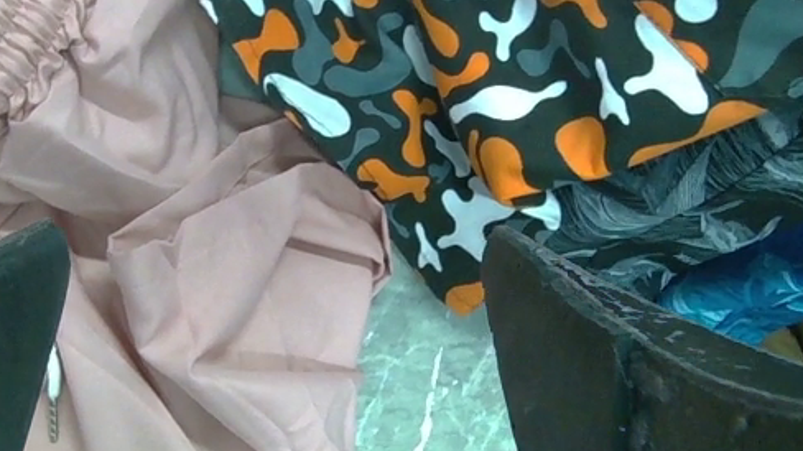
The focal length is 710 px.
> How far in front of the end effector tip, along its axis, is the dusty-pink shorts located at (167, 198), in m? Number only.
0.098
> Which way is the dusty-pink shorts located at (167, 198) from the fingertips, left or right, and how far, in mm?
left 53
